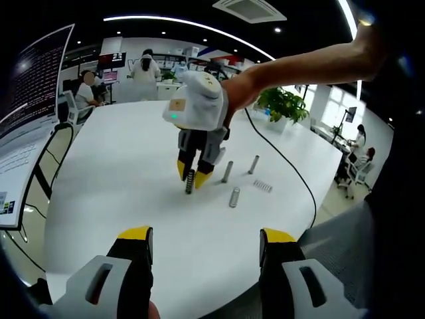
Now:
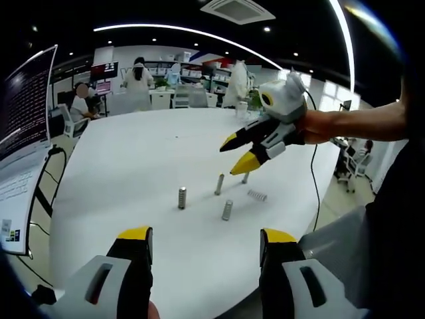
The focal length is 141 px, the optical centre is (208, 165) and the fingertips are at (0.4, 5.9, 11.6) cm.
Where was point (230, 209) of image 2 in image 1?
[237, 196]
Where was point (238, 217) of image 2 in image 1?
[243, 206]
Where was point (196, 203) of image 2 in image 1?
[203, 189]
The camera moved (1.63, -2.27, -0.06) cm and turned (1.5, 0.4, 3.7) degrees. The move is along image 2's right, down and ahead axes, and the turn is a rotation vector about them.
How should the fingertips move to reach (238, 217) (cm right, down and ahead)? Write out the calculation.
Same point in image 1: (243, 206)
Lens distortion: small
With the camera's turn undone = (243, 206) rotated by (-1.5, -0.4, -3.7) degrees = (245, 208)
Disparity in y = 208 - 217 = -9 px, too small to triangulate
Estimated depth ≈ 29.3 cm
Right of the camera ≈ 6.4 cm
Down from the camera ≈ 11.5 cm
From the fingertips = (right, down, depth) - fingertips = (6.4, 11.5, 29.3) - (0.4, 5.9, 11.6) = (6.0, 5.6, 17.7) cm
Would the fingertips close on that exact spot? no
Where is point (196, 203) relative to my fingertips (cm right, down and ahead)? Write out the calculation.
Same point in image 1: (203, 189)
Lens distortion: small
With the camera's turn undone = (203, 189) rotated by (-1.5, -0.4, -3.7) degrees = (204, 193)
Disparity in y = 193 - 203 = -10 px
Pixels from centre = 193 - 165 = 28 px
Depth = (focal length × move down - pixels from centre × move ahead) / disparity = (141 × (-2.27) - 28 × (-0.06)) / (-10) = (-320.07 - (-1.68)) / (-10) = -318.39 / (-10) = 31.8 cm
Right of the camera = (x - centre x) × depth / focal length = (196 - 208) × 31.8 / 141 = -2.7 cm
Down from the camera = (y - centre y) × depth / focal length = (203 - 165) × 31.8 / 141 = 8.6 cm
From the fingertips = (right, down, depth) - fingertips = (-2.7, 8.6, 31.8) - (0.4, 5.9, 11.6) = (-3.1, 2.7, 20.2) cm
Would the fingertips close on that exact spot? no
